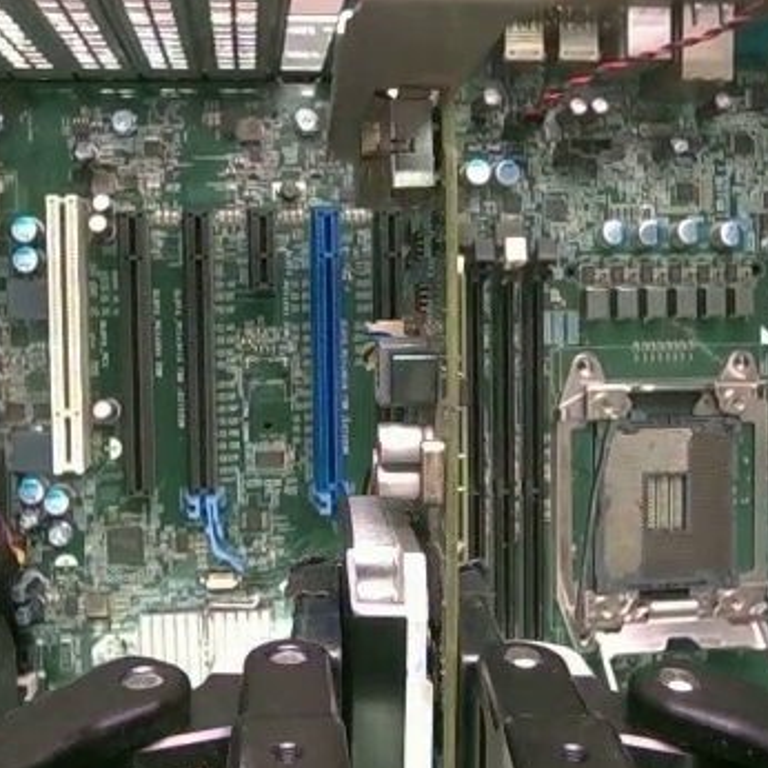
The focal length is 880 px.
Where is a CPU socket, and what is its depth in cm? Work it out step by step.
Position in the image: (671, 493)
Endpoints: (663, 380), (663, 622)
Apparent size = 622 - 380 = 242 px
Actual size ≈ 8.3 cm
Distance = focal length · actual size / apparent size = 880 · 8.3 / 242 = 30.2 cm
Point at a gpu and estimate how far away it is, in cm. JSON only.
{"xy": [387, 582], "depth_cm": 12.9}
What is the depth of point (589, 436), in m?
0.296
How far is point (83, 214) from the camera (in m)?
0.275
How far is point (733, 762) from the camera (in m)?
0.091
